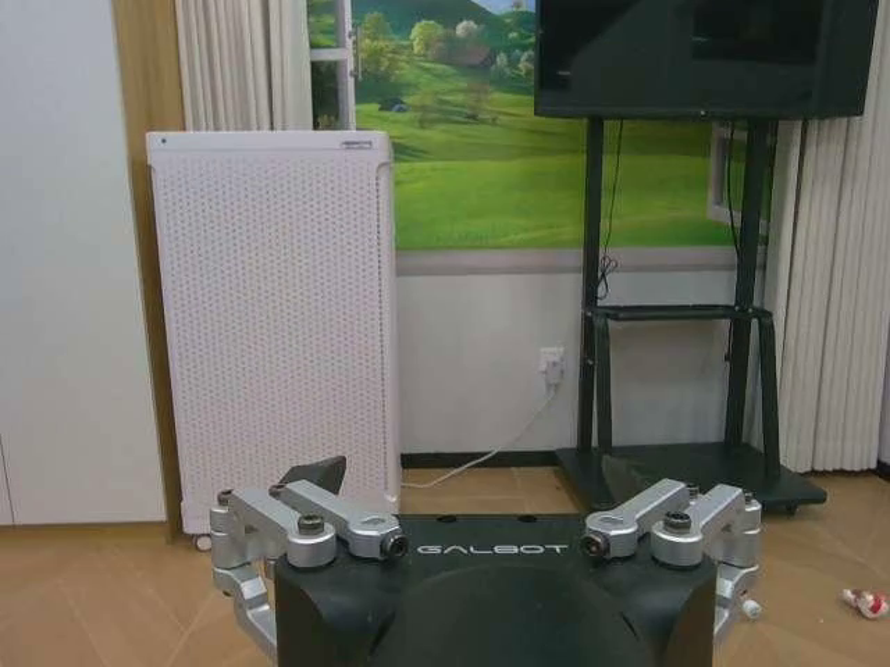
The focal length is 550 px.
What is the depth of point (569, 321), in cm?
190.2
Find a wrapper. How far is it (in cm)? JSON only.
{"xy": [868, 602], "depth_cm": 122.5}
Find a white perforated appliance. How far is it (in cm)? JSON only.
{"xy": [271, 320], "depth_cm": 133.8}
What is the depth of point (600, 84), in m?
1.511
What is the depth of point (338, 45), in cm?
171.4
